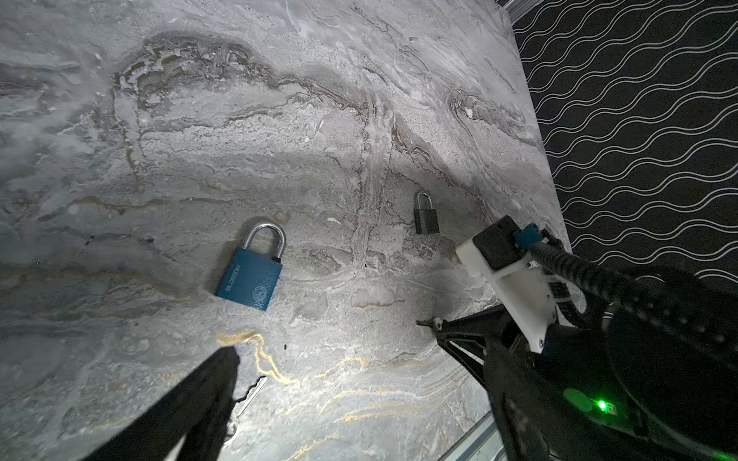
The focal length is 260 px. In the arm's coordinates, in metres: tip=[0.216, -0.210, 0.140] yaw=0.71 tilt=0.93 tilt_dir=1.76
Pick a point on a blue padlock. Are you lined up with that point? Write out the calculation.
Blue padlock: pixel (250, 275)
Spot straight below the gripper: (264, 332)
Gap right in the picture: about -0.018 m
Gap up in the picture: about 0.039 m
Picture right, in the arm's axes = (cos(yaw), sin(yaw)) = (cos(0.71), sin(0.71)) = (0.758, 0.652)
Picture up, in the arm's axes = (-sin(yaw), cos(yaw)) = (-0.652, 0.758)
Move = gap right * picture right + gap up * picture up = -0.018 * (0.758, 0.652) + 0.039 * (-0.652, 0.758) = (-0.039, 0.018) m
Goal = tip + move = (0.216, -0.210) + (-0.039, 0.018) = (0.177, -0.192) m
Distance to move = sqrt((-0.039)^2 + 0.018^2) = 0.043 m
Lined up (within 0.02 m)? 0.043 >= 0.02, so no
